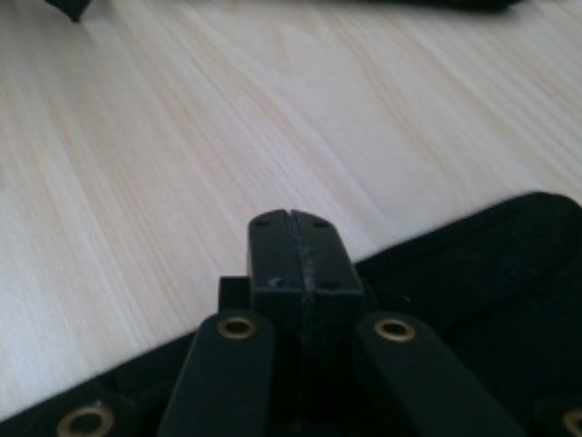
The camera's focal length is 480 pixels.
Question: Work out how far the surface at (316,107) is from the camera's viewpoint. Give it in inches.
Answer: Around 7.2 inches.

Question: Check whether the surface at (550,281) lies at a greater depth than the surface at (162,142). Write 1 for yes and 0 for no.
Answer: 0

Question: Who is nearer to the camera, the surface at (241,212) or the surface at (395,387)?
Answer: The surface at (395,387).

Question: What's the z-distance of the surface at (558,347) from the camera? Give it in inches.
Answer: Around 4.8 inches.

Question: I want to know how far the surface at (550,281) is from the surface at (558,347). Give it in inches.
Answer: Around 0.8 inches.

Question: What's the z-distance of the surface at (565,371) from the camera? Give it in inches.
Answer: Around 4.6 inches.

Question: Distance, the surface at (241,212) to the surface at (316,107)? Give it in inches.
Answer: Around 2.1 inches.

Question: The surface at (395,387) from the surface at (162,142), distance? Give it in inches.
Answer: Around 5.3 inches.

